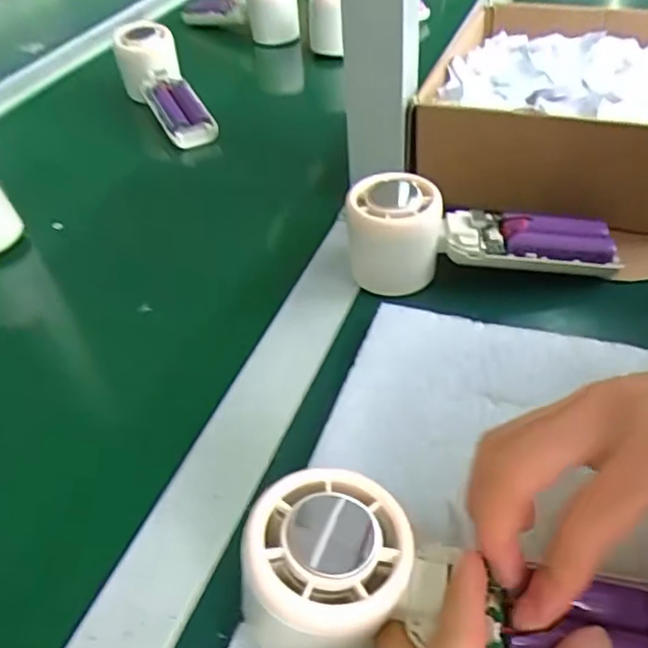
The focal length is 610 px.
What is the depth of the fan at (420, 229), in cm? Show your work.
Edge pixels: (354, 280), (615, 255)
Actual span ≈ 15.8 cm
Span in pixels = sqrt((615 - 354)^2 + (280 - 255)^2) = 262 px
Distance from the camera = focal length * actual span / span in pixels = 610 * 15.8 / 262 = 36.8 cm
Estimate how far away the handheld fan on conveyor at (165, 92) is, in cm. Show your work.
Edge pixels: (128, 24), (192, 149)
Actual span ≈ 13.4 cm
Span in pixels = sqrt((192 - 128)^2 + (149 - 24)^2) = 140 px
Distance from the camera = focal length * actual span / span in pixels = 610 * 13.4 / 140 = 58.4 cm
